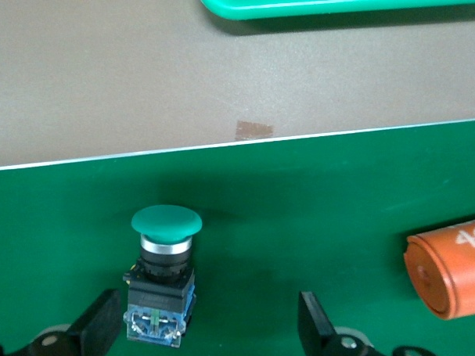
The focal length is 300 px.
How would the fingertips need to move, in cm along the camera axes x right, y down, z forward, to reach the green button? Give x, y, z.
-2.7, -4.1, 0.5
